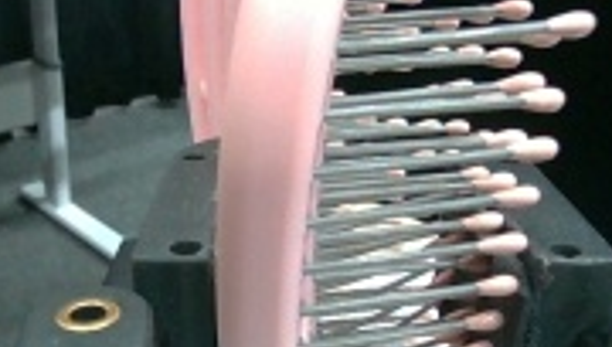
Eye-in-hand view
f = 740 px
Give the 3D distance separating the spot at pixel (307, 76) and the spot at pixel (11, 22). (Unit: centimetres) Answer in JSON.
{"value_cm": 199}
How far do you reckon the spot at pixel (49, 222) is from the spot at pixel (90, 66), in centimetres? Answer in JSON.
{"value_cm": 63}
The spot at pixel (311, 107) closer than 10cm to the lens? Answer in JSON.
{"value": true}
is the camera less than 120cm away from the spot at pixel (113, 226)
Answer in JSON.
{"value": false}
How far would I have to move to get from the spot at pixel (113, 226) to the spot at pixel (96, 113) in a straight line, in centimetres? Answer in JSON.
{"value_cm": 72}
In terms of depth, which comes first from the camera: the spot at pixel (49, 222) or the spot at pixel (90, 66)? Answer in JSON.
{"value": "spot at pixel (49, 222)"}
Is it the spot at pixel (307, 76) or the spot at pixel (96, 113) that's closer to the camera? Answer in JSON.
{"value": "spot at pixel (307, 76)"}
